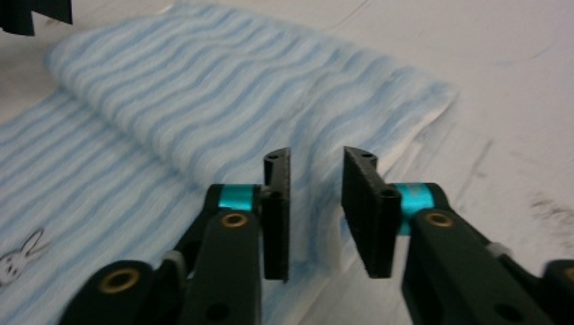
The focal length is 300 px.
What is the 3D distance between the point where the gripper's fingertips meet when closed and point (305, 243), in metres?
0.03

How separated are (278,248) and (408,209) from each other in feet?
0.12

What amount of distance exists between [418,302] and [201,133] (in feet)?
0.47

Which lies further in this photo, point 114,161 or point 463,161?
point 114,161

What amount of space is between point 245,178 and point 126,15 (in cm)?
25.9

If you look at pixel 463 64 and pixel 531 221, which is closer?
pixel 531 221

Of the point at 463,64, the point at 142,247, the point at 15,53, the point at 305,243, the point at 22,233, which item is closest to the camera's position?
the point at 305,243

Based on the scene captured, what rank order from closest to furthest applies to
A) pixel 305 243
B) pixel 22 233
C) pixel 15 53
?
pixel 305 243 < pixel 22 233 < pixel 15 53

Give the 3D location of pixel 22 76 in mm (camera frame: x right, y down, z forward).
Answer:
(-234, -76, 259)

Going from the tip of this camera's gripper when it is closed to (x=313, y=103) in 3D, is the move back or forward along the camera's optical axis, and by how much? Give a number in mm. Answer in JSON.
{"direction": "forward", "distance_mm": 62}

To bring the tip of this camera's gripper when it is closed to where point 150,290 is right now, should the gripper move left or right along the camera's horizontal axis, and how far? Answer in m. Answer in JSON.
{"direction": "left", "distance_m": 0.032}

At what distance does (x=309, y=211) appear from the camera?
0.12m

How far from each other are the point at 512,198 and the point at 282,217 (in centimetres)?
12.1

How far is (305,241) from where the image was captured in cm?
11.8

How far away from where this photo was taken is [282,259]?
0.08 m

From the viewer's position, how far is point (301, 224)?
12.2cm

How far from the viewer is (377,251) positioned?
0.08 meters

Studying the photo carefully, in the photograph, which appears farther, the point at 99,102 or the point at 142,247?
the point at 99,102

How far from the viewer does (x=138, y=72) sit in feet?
0.69

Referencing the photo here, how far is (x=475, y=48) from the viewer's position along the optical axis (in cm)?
19.5

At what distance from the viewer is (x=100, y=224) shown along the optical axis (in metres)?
0.16

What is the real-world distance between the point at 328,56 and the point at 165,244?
15.4 centimetres

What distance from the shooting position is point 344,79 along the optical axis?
184 millimetres

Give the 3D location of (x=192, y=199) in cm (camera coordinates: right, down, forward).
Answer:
(-4.9, 2.0, 15.3)

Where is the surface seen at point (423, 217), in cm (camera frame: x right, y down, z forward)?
(3.2, 1.3, 6.9)

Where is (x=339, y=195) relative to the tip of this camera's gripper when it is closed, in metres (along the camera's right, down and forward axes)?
(0.013, 0.007, 0.010)
